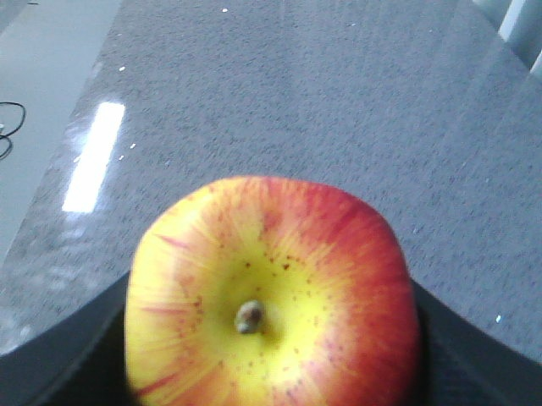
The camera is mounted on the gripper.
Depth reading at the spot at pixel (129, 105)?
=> 0.541 meters
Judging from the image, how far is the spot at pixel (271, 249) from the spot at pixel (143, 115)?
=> 0.483 meters
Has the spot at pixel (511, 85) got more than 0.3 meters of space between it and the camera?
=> yes
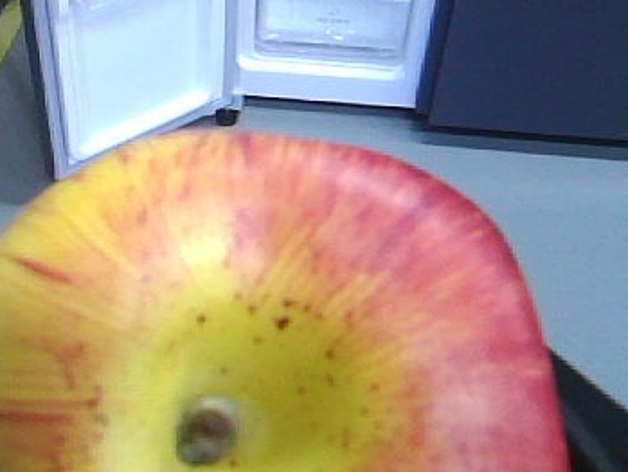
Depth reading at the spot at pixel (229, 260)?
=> 0.088 meters
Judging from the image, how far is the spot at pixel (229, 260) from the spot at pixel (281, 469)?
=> 0.020 meters
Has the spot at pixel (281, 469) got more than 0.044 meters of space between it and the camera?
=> yes
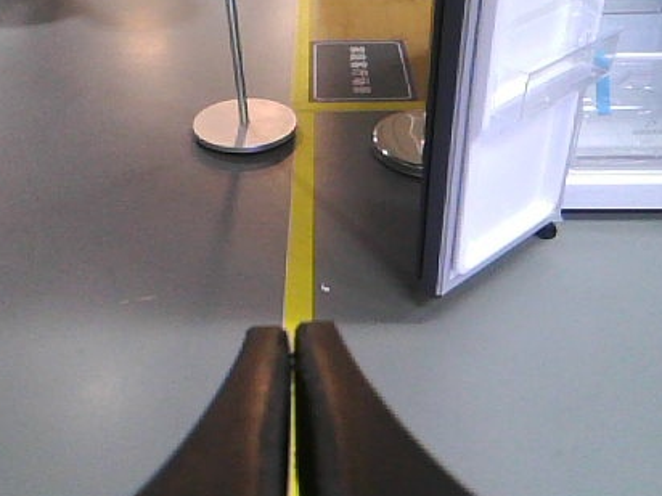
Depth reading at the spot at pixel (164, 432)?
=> 1.268 meters
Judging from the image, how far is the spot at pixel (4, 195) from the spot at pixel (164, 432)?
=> 0.869 meters
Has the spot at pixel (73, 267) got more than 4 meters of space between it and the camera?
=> no
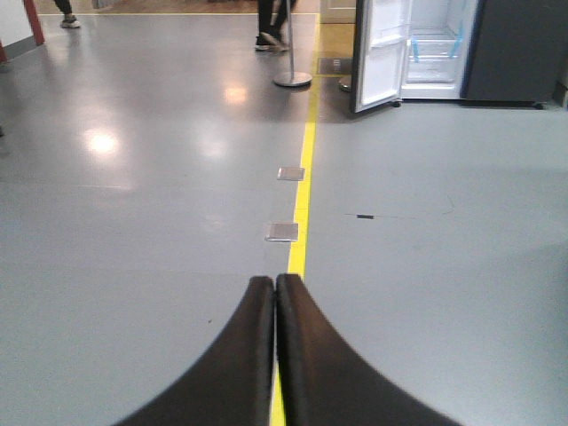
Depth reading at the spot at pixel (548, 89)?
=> 2.519 meters
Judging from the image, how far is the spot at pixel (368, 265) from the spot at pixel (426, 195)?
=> 0.523 meters
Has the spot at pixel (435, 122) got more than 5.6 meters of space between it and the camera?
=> no
